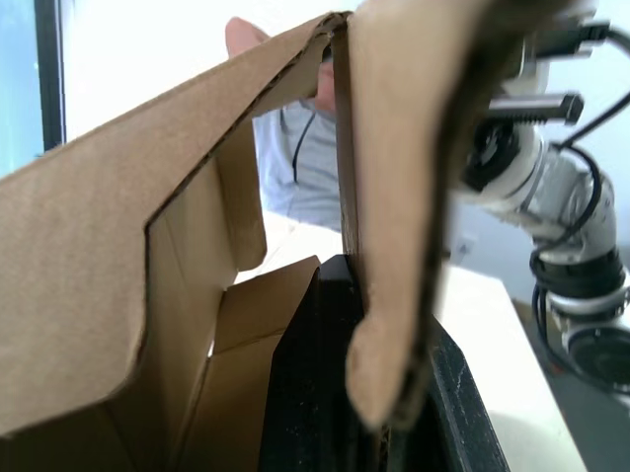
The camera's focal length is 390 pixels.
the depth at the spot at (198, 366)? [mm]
118 millimetres.
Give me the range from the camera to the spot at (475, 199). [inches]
9 inches.
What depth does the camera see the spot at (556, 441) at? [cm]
36 centimetres.
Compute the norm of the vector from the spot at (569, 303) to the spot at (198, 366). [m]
0.31 metres.
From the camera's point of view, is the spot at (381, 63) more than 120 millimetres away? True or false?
False.
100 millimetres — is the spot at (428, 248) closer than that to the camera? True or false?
True.
